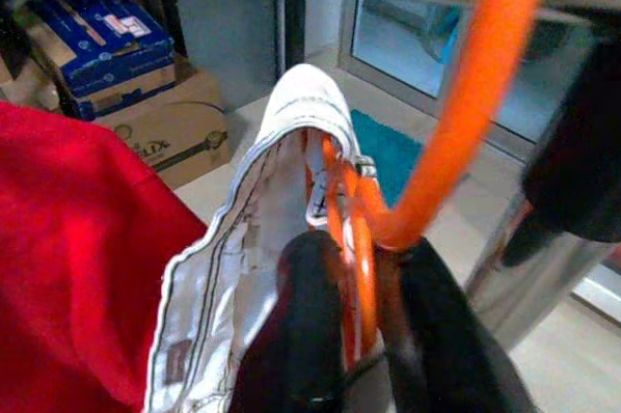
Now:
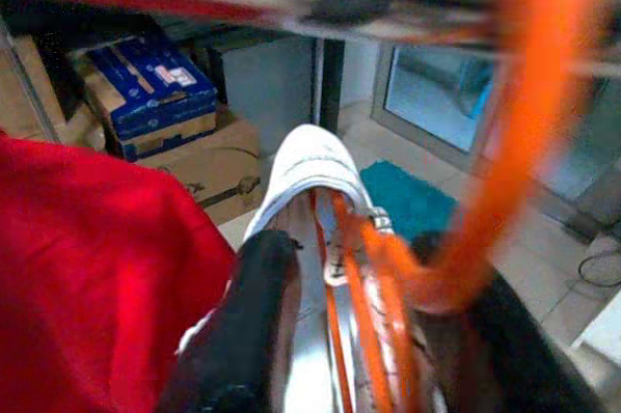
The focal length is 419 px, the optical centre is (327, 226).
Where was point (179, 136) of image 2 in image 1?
[138, 91]
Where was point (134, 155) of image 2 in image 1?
[92, 113]
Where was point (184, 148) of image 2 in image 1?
[144, 104]
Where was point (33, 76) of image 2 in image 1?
out of view
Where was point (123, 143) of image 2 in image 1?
[78, 101]
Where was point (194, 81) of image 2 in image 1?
[148, 31]
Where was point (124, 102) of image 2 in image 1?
[74, 55]
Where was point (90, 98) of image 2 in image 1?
[37, 52]
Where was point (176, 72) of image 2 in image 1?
[127, 21]
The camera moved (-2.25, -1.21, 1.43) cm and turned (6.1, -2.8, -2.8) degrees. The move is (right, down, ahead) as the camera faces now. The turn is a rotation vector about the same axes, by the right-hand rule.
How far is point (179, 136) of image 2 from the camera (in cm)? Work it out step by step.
In image 1: (138, 91)
Lens distortion: small
With the camera's turn undone = (138, 91) rotated by (-6.1, 2.8, 2.8) degrees = (172, 133)
Disparity in x = 172 - 179 = -7 px, too small to triangulate
Estimated depth ~ 101.4 cm
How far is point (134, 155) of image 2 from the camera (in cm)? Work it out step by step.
In image 1: (92, 113)
Lens distortion: small
With the camera's turn undone = (92, 113) rotated by (-6.1, 2.8, 2.8) degrees = (128, 152)
Disparity in x = 128 - 134 = -6 px, too small to triangulate
Estimated depth ~ 96.5 cm
